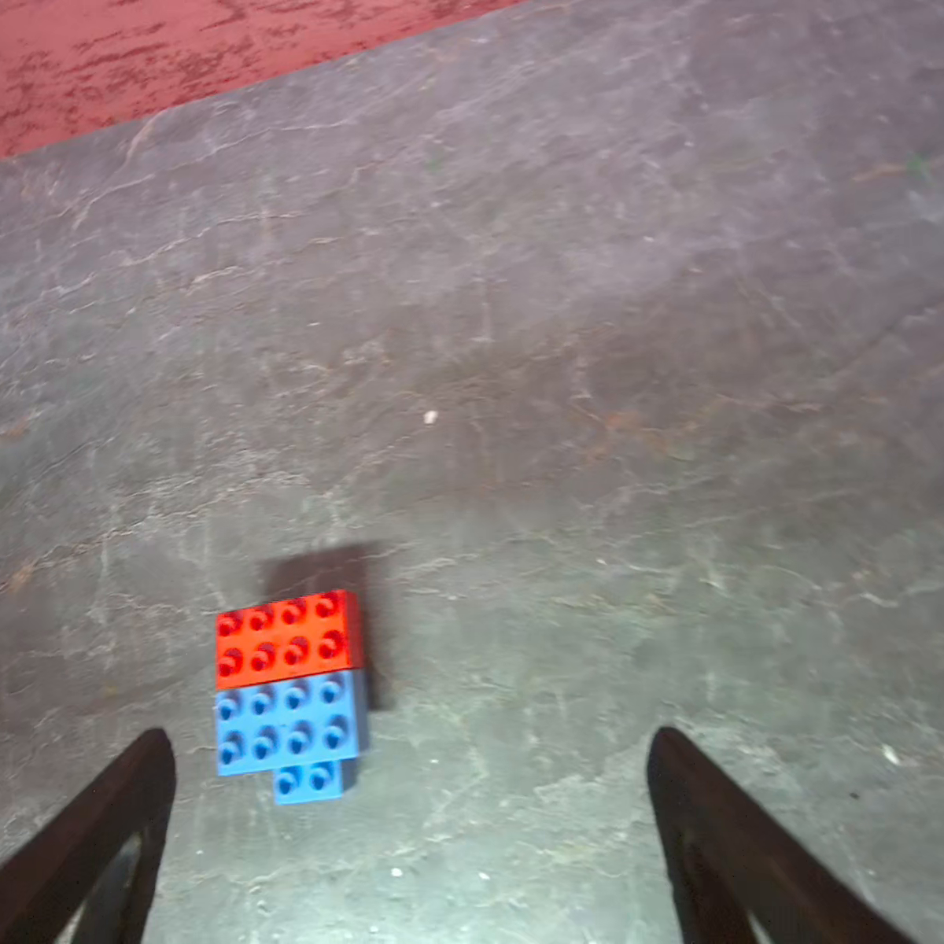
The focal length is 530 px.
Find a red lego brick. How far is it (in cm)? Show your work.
Pixel: (296, 637)
Endpoints: (216, 650), (358, 627)
Size in pixels = √((358 - 216)² + (650 - 627)²) = 144 px
Real size ≈ 6.7 cm
Depth = focal length × real size / size in pixels = 530 × 6.7 / 144 = 24.7 cm
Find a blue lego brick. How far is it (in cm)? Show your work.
Pixel: (296, 722)
Endpoints: (216, 733), (365, 711)
Size in pixels = √((365 - 216)² + (733 - 711)²) = 151 px
Real size ≈ 6.7 cm
Depth = focal length × real size / size in pixels = 530 × 6.7 / 151 = 23.5 cm
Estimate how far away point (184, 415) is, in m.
0.334
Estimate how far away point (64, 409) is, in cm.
36.0
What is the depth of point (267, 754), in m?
0.221
